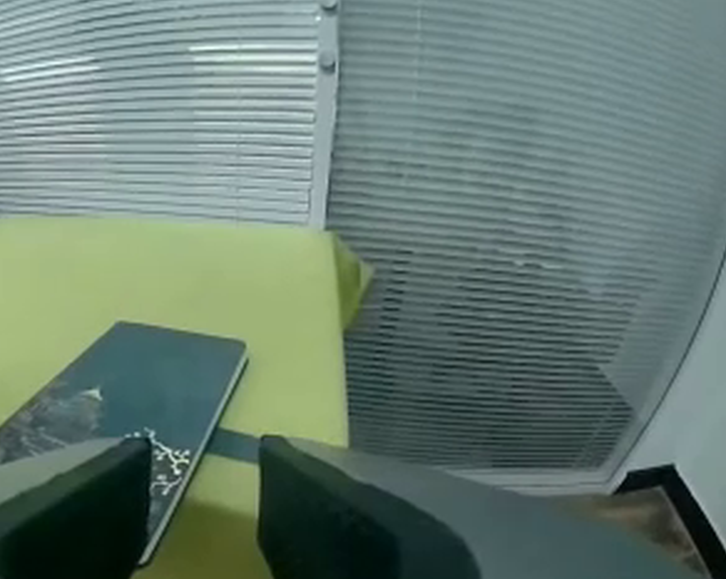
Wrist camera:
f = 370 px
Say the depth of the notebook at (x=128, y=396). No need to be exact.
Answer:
23 cm
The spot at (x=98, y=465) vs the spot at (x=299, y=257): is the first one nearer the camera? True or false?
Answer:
True
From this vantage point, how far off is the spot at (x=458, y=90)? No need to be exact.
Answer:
66 cm
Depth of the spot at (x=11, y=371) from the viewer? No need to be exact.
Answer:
22 cm
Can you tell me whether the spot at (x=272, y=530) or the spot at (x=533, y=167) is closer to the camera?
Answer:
The spot at (x=272, y=530)
